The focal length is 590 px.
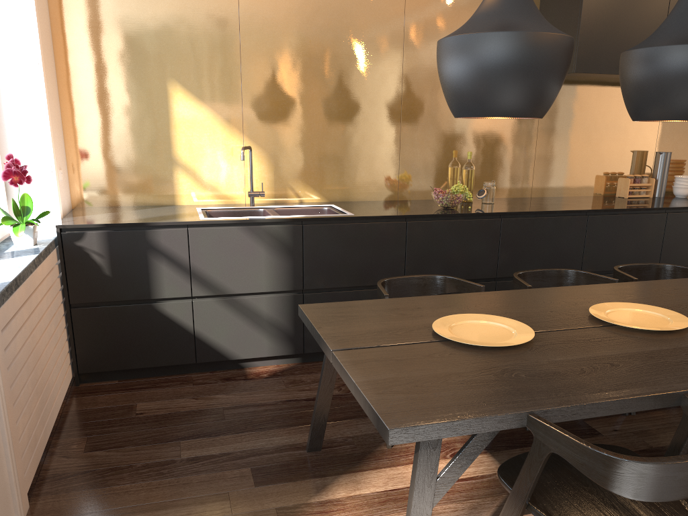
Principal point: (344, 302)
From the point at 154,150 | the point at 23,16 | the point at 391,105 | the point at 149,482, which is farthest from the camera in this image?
the point at 391,105

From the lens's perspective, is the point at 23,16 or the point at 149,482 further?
the point at 23,16

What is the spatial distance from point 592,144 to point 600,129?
0.41 ft

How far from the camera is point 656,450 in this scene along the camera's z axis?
267 centimetres

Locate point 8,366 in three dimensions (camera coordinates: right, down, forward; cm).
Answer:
(-118, 22, 208)

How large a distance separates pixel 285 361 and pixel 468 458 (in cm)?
210

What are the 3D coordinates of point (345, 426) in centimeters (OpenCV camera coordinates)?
(1, 59, 285)

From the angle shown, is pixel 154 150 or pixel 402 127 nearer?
pixel 154 150

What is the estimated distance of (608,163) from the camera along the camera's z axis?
4593 millimetres

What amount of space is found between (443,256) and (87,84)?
7.70ft

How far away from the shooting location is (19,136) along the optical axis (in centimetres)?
305

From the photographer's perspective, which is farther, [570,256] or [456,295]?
[570,256]

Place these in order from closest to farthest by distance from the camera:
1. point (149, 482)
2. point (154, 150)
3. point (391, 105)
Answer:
point (149, 482), point (154, 150), point (391, 105)

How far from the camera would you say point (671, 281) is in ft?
9.44

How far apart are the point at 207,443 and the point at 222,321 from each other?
2.86 feet

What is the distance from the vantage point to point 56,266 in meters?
3.03

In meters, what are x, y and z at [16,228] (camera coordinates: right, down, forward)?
(-1.53, -0.35, 2.77)

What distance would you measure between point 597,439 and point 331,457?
1244 millimetres

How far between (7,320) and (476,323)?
170 cm

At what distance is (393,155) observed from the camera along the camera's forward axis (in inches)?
162

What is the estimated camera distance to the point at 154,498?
90.0 inches

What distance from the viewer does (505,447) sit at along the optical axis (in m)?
2.68

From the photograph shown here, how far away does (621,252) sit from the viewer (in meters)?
4.00
